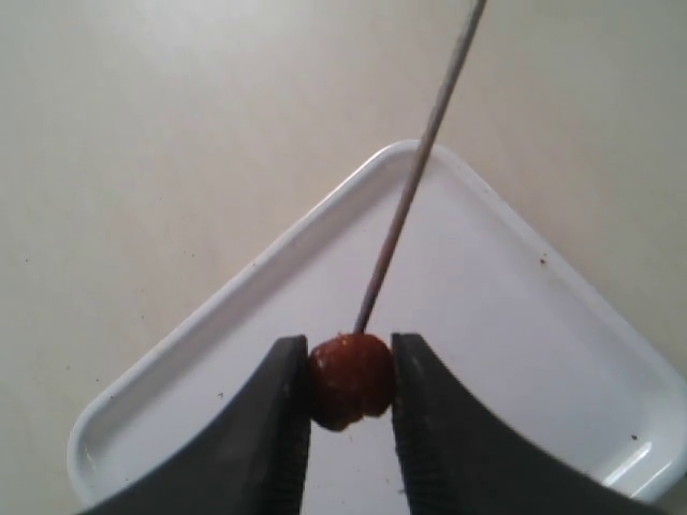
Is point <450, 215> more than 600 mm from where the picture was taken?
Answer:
No.
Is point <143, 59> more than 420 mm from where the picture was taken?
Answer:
No.
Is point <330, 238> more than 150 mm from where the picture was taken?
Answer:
Yes.
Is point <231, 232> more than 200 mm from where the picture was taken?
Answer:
Yes.
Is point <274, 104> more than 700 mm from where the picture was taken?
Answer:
No.
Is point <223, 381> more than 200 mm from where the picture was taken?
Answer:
Yes.
